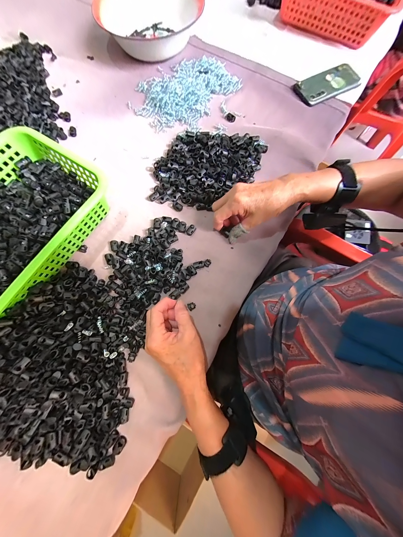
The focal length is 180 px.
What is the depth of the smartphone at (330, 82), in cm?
44.7
